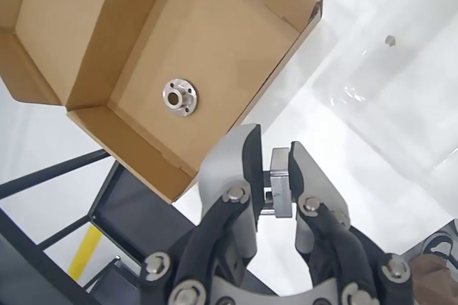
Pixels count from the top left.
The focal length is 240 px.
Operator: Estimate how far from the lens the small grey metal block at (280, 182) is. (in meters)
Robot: approx. 0.119 m
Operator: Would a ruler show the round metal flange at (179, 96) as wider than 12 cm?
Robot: no
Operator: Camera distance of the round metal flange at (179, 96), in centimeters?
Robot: approx. 34.9 cm
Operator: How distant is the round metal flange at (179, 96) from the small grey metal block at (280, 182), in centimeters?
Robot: approx. 27.8 cm
